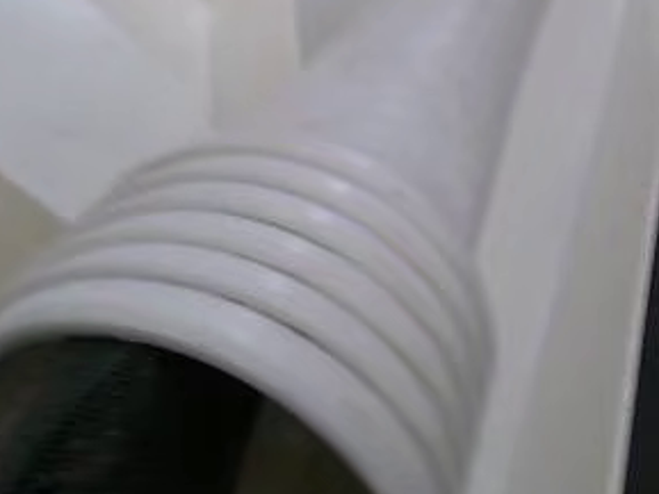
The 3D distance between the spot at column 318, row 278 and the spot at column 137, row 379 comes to 1.5 centimetres.
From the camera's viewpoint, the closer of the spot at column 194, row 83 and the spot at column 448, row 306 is the spot at column 448, row 306.
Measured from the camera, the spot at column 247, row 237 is 7.3 centimetres away.
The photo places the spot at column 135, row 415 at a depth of 6.7 centimetres.
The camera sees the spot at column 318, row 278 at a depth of 7.1 centimetres.
